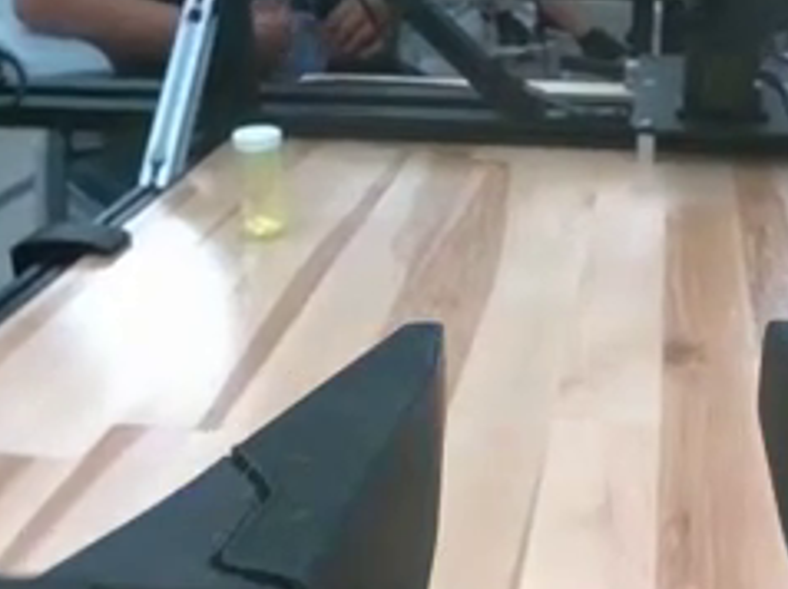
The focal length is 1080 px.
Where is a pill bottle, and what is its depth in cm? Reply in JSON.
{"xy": [259, 150], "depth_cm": 62.8}
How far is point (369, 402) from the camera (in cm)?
8.5
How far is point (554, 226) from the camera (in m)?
0.644
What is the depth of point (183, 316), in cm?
54.0
